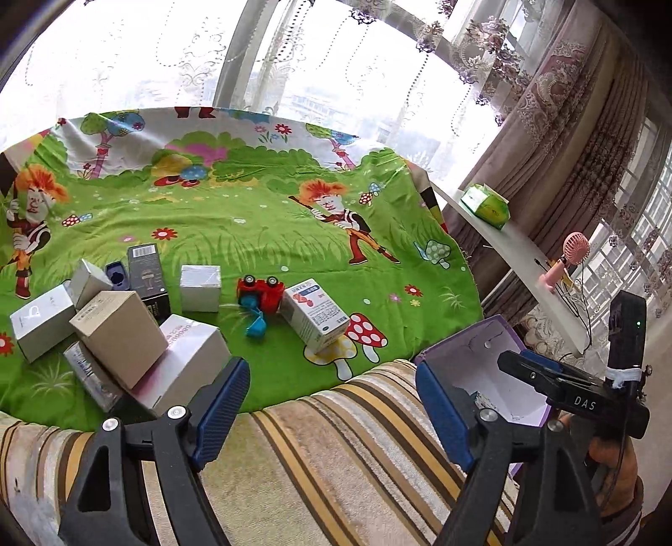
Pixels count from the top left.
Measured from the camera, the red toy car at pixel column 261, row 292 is 27.4 cm away.
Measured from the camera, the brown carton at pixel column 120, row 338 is 12.9 cm away.
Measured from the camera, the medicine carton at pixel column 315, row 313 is 26.6 cm away.
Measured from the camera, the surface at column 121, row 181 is 34.1 cm away.
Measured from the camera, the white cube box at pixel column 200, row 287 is 23.6 cm away.
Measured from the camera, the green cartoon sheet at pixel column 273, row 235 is 39.3 cm away.
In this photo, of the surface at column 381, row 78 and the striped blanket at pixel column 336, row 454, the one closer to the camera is the striped blanket at pixel column 336, row 454.
